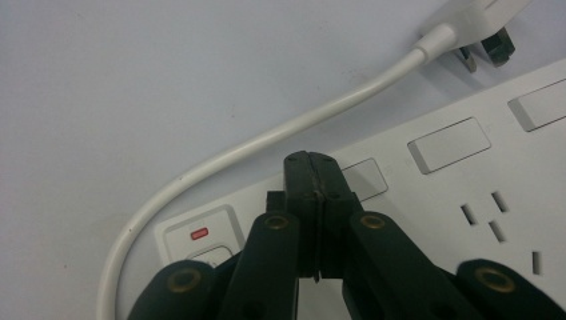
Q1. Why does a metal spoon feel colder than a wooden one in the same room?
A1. Metal carries heat away from your hand faster than wood does.

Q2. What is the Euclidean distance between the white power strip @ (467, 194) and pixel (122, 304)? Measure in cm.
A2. 15.4 centimeters

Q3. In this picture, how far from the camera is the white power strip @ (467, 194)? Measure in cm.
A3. 10.8 centimeters

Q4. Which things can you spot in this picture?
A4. gripper, power strip, cable, plug

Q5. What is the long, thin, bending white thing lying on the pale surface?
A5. It is an electrical cable.

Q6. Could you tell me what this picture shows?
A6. A dark robotic gripper is positioned over white electrical equipment on a pale surface.

